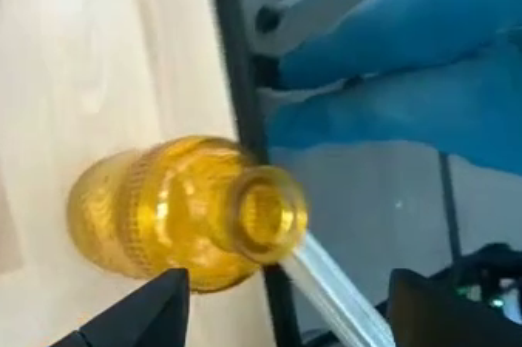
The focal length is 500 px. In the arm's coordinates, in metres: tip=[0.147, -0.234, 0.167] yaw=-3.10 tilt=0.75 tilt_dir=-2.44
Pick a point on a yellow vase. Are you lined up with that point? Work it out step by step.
Yellow vase: at (189, 213)
Where the gripper would land if lowered straight down: (60, 266)
Gap right in the image ~ 0.016 m
Gap up in the image ~ 0.022 m
Image right, in the arm's axes = (cos(yaw), sin(yaw)) = (cos(-3.10), sin(-3.10)) = (-0.999, -0.042)
Image up, in the arm's axes = (-sin(yaw), cos(yaw)) = (0.042, -0.999)
Move = gap right * image right + gap up * image up = 0.016 * (-0.999, -0.042) + 0.022 * (0.042, -0.999) = (-0.015, -0.023) m
Goal = tip + move = (0.147, -0.234) + (-0.015, -0.023) = (0.132, -0.257) m
Length of the move = sqrt((-0.015)**2 + (-0.023)**2) = 0.027 m
Lined up (within 0.02 m)? 0.027 >= 0.02, so no
